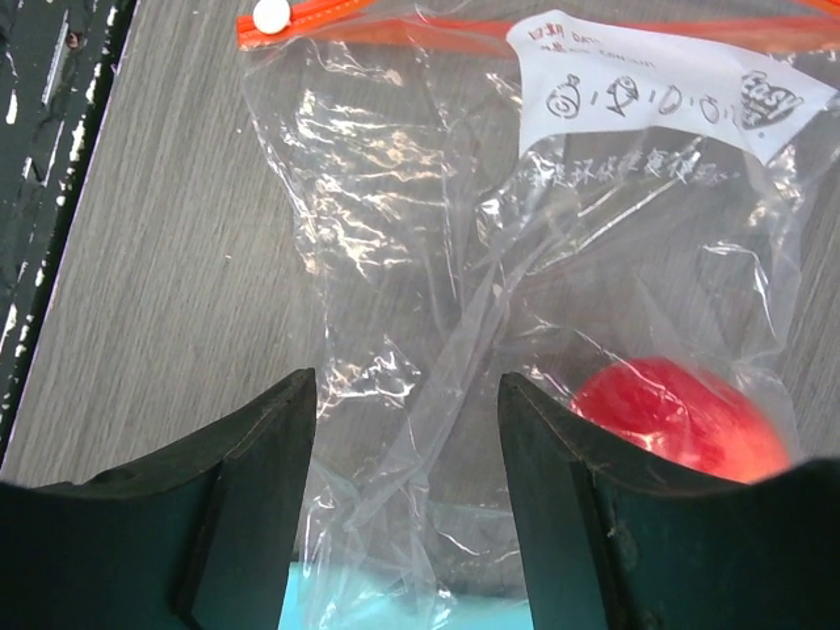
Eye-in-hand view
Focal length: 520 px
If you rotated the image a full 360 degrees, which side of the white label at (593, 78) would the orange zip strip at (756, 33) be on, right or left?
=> right
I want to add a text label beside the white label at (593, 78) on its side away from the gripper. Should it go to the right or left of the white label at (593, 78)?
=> right
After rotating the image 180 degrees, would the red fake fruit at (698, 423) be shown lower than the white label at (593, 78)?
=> no
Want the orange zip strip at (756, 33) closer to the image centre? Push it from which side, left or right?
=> right
